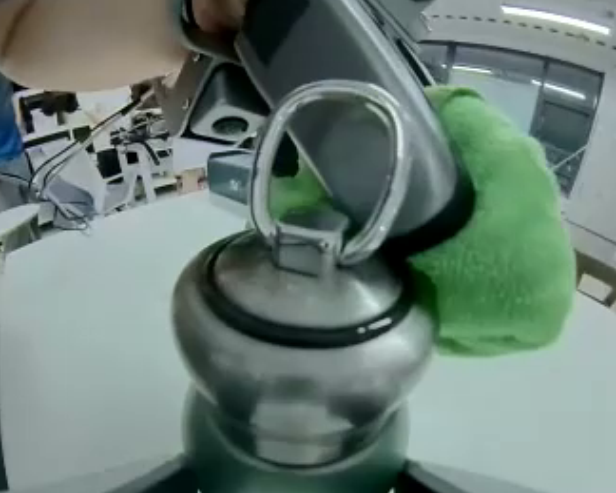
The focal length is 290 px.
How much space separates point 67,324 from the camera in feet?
0.735

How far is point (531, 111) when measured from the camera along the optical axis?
4059 millimetres

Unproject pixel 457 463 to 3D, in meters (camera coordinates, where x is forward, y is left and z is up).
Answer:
(0.133, -0.095, -0.127)

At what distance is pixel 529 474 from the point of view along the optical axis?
0.121 metres

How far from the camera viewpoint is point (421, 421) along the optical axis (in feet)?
0.528

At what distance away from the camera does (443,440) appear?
147 millimetres

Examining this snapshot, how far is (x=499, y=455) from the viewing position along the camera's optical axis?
0.134 metres

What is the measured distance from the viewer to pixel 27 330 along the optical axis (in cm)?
21.1

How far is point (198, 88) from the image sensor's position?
11.9 cm

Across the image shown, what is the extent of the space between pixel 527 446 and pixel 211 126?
0.273 m

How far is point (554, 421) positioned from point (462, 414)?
0.082 meters

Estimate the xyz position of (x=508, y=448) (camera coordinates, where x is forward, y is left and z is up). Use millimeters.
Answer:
(138, -138, -125)

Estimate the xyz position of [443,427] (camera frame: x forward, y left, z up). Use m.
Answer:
(0.156, -0.094, -0.116)

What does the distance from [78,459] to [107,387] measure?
0.058 meters

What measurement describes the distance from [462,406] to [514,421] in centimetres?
4.2

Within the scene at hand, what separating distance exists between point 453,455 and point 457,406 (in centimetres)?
4.1

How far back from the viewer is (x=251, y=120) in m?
0.134
